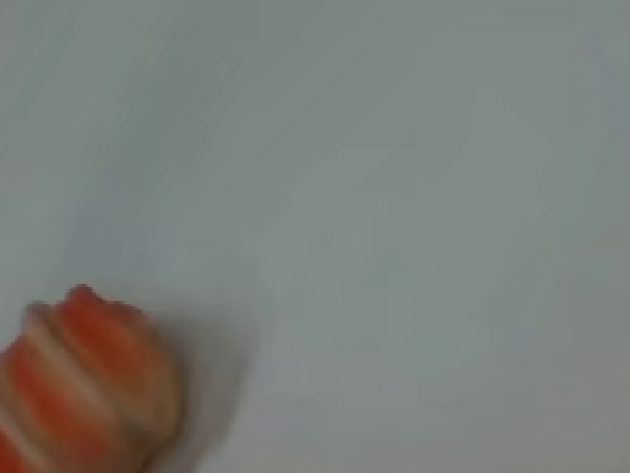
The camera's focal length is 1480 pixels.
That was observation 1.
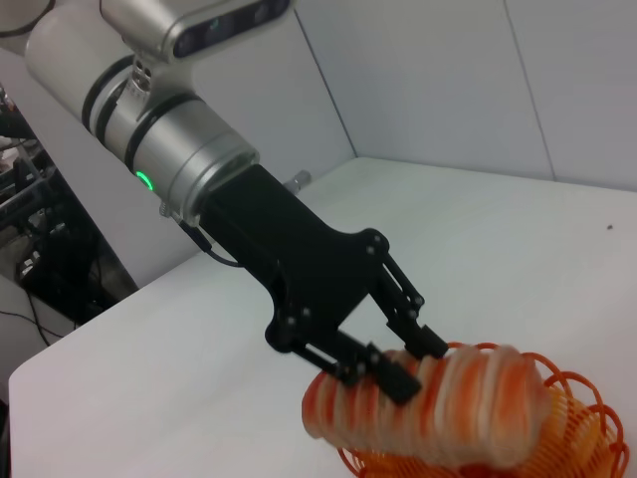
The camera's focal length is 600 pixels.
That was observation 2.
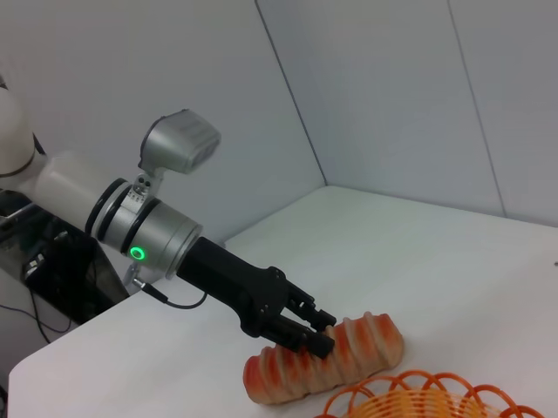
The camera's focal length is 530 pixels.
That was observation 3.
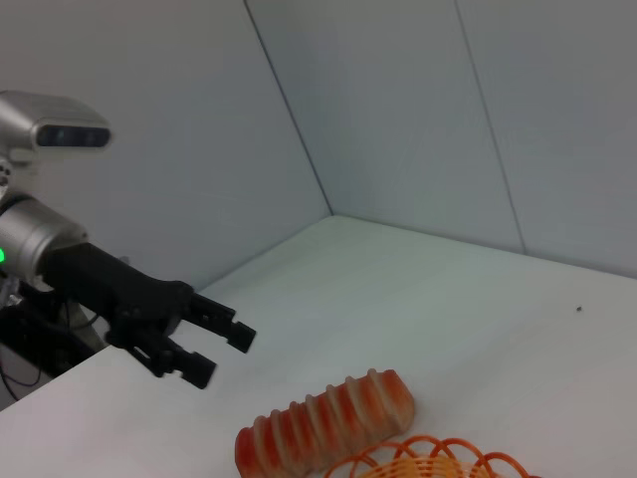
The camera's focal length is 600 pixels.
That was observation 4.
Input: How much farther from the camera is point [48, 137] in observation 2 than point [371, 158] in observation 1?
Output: 39.3 cm.
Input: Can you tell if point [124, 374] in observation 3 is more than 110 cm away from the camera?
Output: No.
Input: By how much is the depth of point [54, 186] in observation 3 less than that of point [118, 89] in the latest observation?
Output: 41.3 cm.
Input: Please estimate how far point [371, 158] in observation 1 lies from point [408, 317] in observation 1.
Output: ~5.8 cm.
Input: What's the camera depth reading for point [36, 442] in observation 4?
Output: ~69.9 cm.
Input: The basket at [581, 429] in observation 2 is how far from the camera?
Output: ~31.4 cm.
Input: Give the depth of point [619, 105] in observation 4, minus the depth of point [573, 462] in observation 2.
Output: 15.7 cm.
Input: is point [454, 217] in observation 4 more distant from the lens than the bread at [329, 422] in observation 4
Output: Yes.
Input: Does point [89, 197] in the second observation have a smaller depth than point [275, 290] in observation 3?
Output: No.
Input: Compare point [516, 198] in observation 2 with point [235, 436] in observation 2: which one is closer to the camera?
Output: Point [235, 436] in observation 2.
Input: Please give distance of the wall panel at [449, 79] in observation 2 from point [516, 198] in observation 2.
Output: ~16.5 cm.
